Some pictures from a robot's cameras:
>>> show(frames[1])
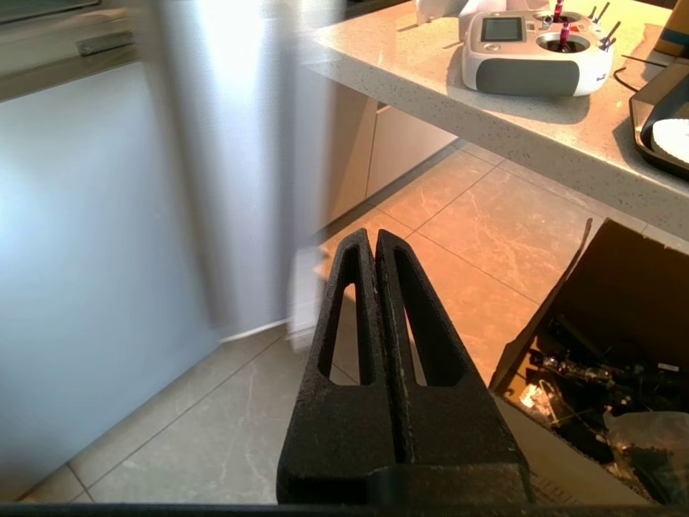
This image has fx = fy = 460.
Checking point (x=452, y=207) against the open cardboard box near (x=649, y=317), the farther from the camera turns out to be point (x=452, y=207).
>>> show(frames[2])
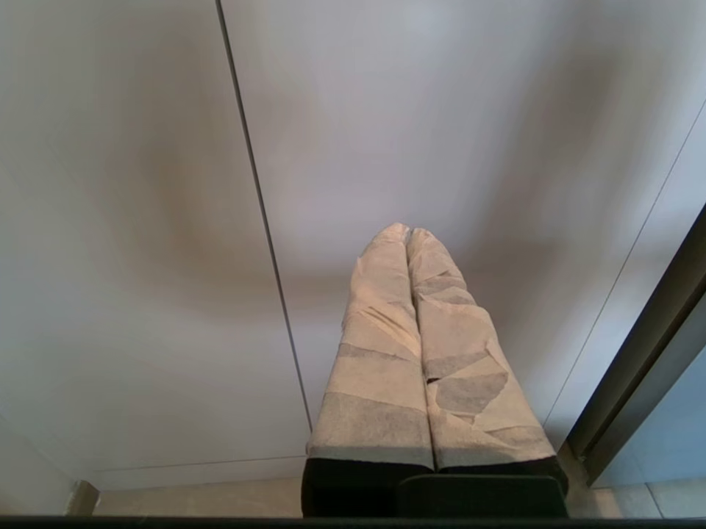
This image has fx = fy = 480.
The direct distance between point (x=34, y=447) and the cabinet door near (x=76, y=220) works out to 610 mm.
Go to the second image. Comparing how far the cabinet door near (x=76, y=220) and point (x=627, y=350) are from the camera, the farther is point (x=627, y=350).
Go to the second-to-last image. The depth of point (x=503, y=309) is 1278 mm.
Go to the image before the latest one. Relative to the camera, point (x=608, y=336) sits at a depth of 1020 mm.
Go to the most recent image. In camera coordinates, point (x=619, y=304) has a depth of 692 mm.
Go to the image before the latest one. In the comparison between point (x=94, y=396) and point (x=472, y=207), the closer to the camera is point (x=94, y=396).
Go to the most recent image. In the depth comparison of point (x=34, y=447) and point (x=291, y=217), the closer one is point (x=291, y=217).
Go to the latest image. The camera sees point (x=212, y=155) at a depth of 476 mm.
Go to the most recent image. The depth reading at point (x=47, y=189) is 494 mm.
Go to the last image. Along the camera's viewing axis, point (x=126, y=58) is 407 mm out.
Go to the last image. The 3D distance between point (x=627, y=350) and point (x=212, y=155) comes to 746 mm.
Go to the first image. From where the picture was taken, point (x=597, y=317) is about 1014 mm away.
